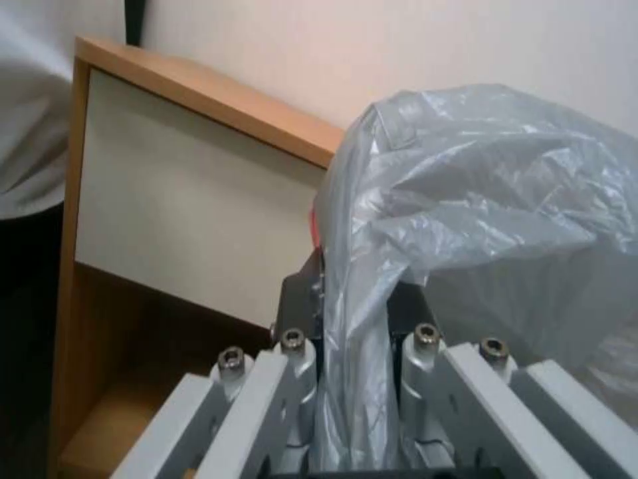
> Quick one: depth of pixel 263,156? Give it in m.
0.323 m
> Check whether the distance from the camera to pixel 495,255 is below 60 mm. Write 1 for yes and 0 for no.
0
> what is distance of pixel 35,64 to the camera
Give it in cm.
31.7 cm
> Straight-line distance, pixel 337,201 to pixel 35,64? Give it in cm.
36.5 cm
